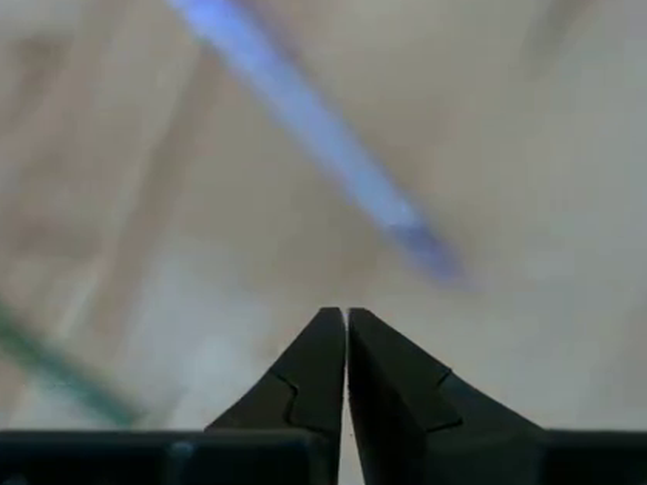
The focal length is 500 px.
Q: How far from the camera would you say the surface at (196, 167) is (centimetres)? Leave out the unit.
A: 17.6
Q: Find the depth of the surface at (433, 258). In centimetres, please. Leave out the unit.
A: 17.9
Q: Please report the distance between the lens and the surface at (237, 54). In centimetres, please. Leave out the unit.
A: 17.1
Q: how far between the surface at (308, 104) and the surface at (150, 243)
In centimetres, please. Leave out the unit.
A: 7.5
Q: Find the depth of the surface at (308, 104). In centimetres, please. Leave out the unit.
A: 17.3
Q: quick q: the surface at (150, 243) under 10cm from the cam?
A: no
Q: distance camera the surface at (150, 16)
In centimetres, please. Leave out the unit.
A: 17.0
Q: What's the z-distance of the surface at (473, 241) from the camera (centimetres)? Leave out the unit.
A: 17.9
